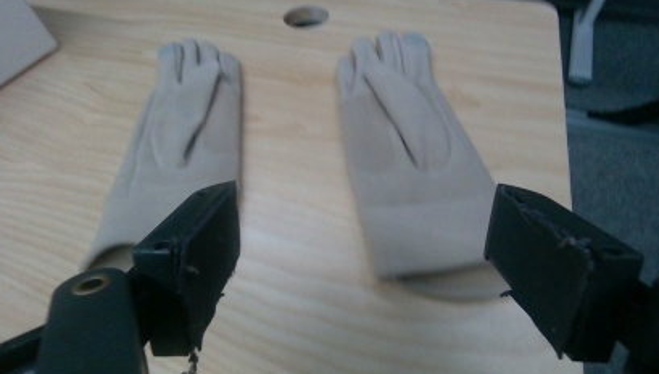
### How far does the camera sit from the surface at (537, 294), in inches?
around 3.0 in

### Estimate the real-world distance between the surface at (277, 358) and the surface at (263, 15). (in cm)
around 35.5 cm

